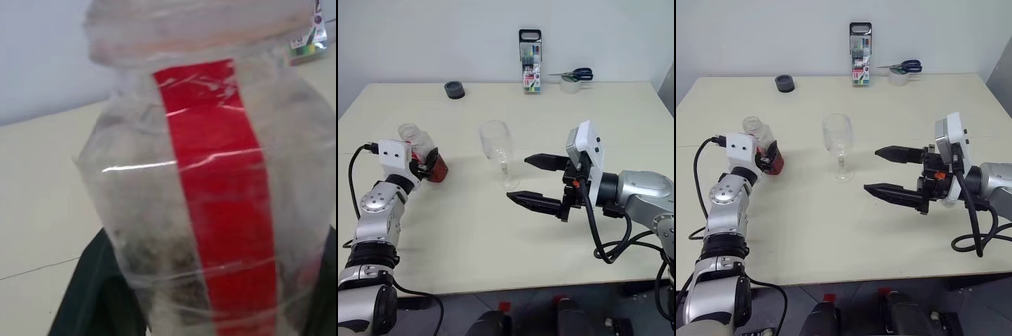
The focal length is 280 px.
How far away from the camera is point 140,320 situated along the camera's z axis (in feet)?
0.227

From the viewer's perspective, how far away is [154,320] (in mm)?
68

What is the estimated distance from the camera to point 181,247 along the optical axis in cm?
7.0

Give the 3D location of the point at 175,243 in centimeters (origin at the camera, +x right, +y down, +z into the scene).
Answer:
(0.2, 2.0, 7.4)

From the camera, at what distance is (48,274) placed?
0.207 meters

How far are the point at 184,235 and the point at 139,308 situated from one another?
0.021 meters

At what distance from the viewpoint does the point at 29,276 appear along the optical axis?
0.211 meters

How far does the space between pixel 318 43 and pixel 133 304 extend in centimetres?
49.8

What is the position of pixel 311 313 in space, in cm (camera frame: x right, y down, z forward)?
(3.6, 3.7, 6.7)

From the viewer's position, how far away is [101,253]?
0.068 meters

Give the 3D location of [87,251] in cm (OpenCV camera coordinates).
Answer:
(-2.2, 2.3, 7.6)

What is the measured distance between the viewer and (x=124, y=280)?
0.063 m

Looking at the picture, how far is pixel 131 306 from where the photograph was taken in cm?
6.6

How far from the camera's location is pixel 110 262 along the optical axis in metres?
0.065
